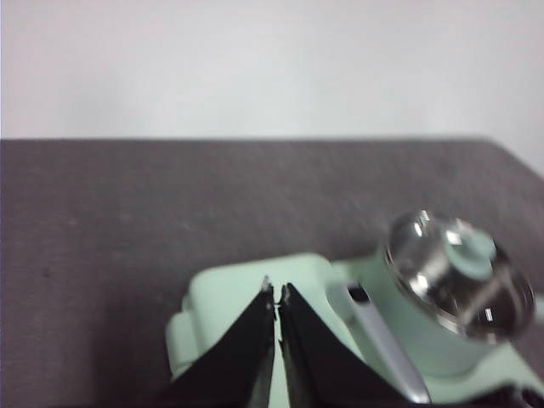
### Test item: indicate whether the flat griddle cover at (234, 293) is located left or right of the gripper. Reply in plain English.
Compared with the jaws, the flat griddle cover at (234, 293) is off to the left.

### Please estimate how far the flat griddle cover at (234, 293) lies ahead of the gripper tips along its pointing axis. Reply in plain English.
Depth-wise, along the approach, the flat griddle cover at (234, 293) lies in front of the fingers by 0.220 meters.

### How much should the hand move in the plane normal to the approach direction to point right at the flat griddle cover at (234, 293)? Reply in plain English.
To line the gripper up with the flat griddle cover at (234, 293) in its own frame, it should move 0.045 meters to the left and 0.144 meters down.

